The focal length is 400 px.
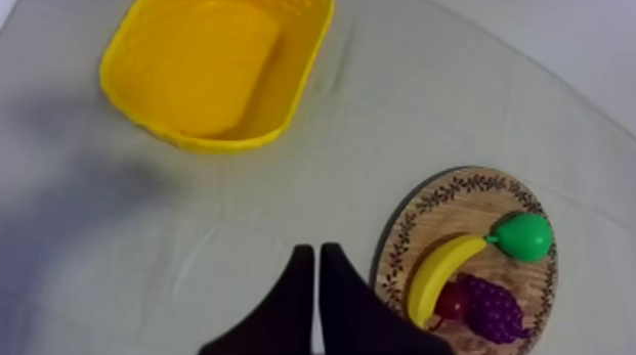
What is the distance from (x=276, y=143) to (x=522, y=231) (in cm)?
35.5

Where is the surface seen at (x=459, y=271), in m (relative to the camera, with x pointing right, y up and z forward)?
(0.195, -0.129, 0.511)

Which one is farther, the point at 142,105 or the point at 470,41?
the point at 470,41

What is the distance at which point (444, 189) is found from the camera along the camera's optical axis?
508 mm

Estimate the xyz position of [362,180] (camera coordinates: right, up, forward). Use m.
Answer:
(0.055, -0.004, 0.494)

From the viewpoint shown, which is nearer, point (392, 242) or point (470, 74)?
point (392, 242)

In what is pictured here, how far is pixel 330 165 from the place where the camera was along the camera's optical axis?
486 mm

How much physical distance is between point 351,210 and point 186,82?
0.254 m

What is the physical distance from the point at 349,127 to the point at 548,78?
0.408 meters

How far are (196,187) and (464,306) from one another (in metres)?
0.360

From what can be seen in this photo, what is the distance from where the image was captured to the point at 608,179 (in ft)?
2.051

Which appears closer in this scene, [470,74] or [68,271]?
[68,271]

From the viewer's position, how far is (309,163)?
0.480 metres

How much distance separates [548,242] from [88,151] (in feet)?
2.017

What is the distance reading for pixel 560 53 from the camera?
1.854 ft

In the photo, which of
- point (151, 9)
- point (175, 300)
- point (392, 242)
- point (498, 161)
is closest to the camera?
point (151, 9)

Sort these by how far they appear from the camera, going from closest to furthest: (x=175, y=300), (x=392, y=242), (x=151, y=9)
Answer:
(x=151, y=9), (x=175, y=300), (x=392, y=242)

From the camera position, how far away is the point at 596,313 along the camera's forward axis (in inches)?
22.49

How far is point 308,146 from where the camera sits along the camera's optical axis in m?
0.483

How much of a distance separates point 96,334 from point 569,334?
72.5 centimetres

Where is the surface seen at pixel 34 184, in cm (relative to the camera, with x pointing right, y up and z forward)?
(-34.3, -0.7, 38.9)

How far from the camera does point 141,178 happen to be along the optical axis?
427 mm

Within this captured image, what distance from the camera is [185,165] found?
17.42 inches
